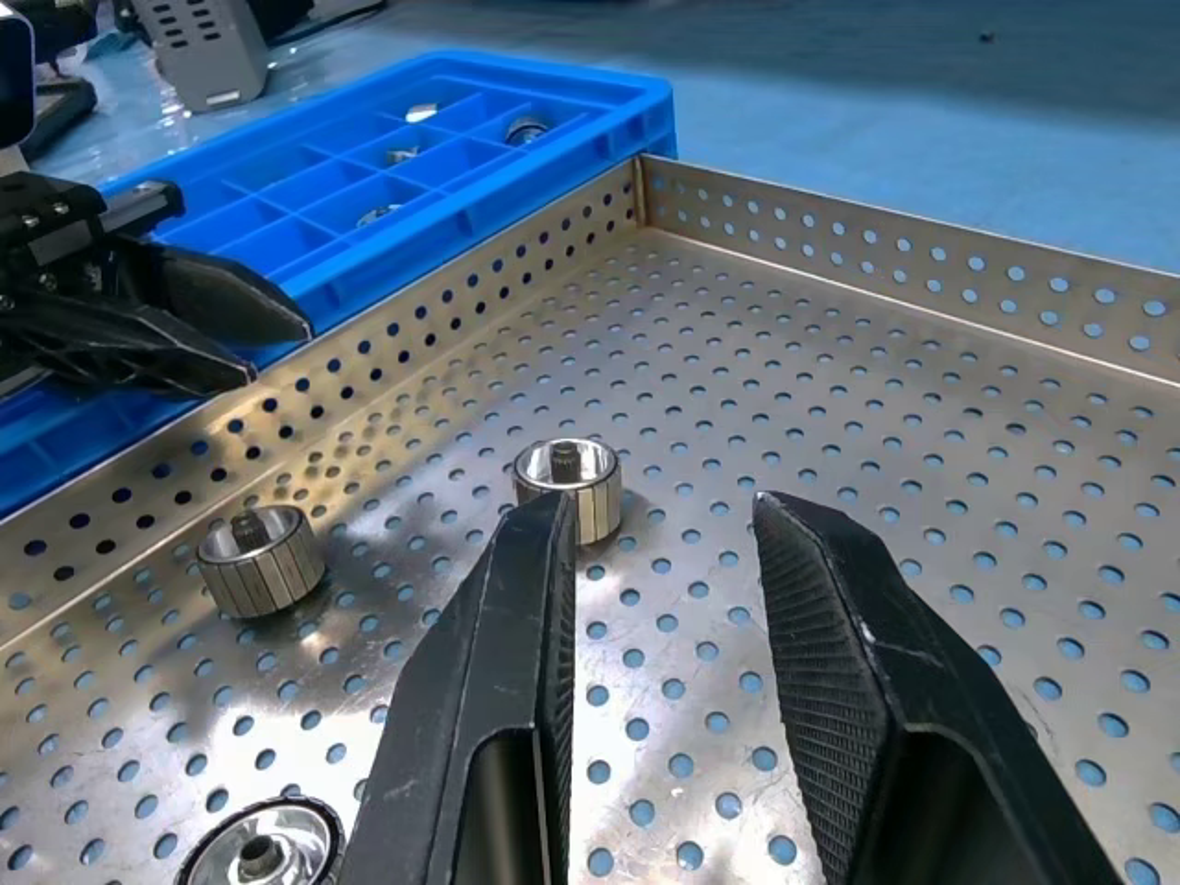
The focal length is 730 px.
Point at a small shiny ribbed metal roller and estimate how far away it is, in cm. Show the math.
Position in the image: (260, 561)
Edges: (238, 514), (284, 607)
Size in pixels = √((284 - 238)² + (607 - 514)²) = 104 px
Physical size ≈ 3.5 cm
Distance from the camera = focal length · physical size / size in pixels = 730 · 3.5 / 104 = 24.6 cm
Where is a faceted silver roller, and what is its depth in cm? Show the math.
Position in the image: (583, 469)
Edges: (517, 492), (622, 492)
Size in pixels = 622 - 517 = 105 px
Physical size ≈ 3.4 cm
Distance from the camera = focal length · physical size / size in pixels = 730 · 3.4 / 105 = 23.6 cm
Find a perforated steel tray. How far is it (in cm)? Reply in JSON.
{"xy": [965, 388], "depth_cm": 26.6}
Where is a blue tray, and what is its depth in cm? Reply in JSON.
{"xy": [281, 188], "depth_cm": 42.7}
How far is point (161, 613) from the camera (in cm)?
24.7
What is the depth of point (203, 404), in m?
0.274
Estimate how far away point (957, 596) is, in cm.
20.5
